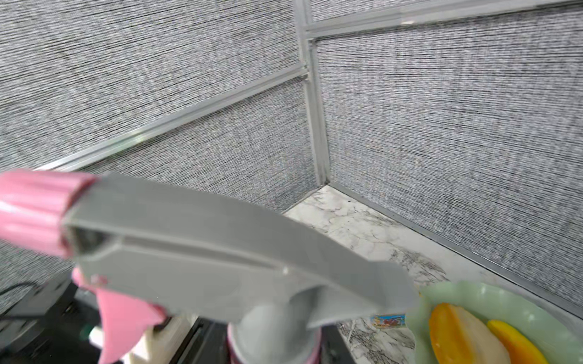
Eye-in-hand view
The range offset of the point at (252, 50) beyond the point at (384, 335) is eighteen centimetres.
Looking through the camera, the point at (357, 98) is about sixty-six centimetres away.
A straight line from the point at (323, 338) to the point at (506, 108) would be fifty-two centimetres long.
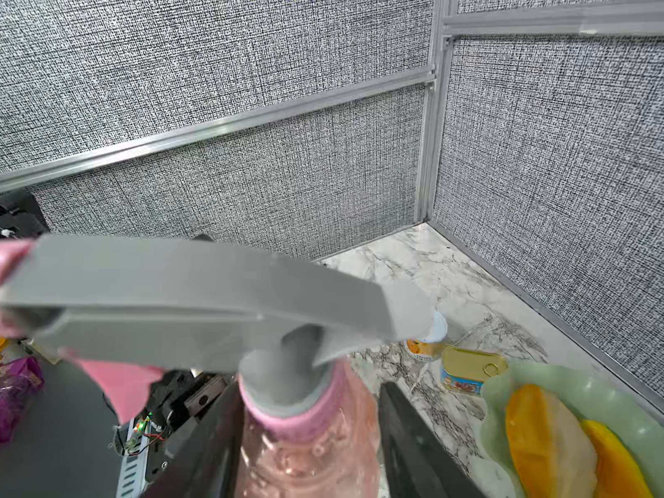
Looking through the camera, the point at (450, 321) is about sixty-two centimetres away.
A straight line from the point at (368, 112) to the point at (338, 265) would be thirty-eight centimetres long.
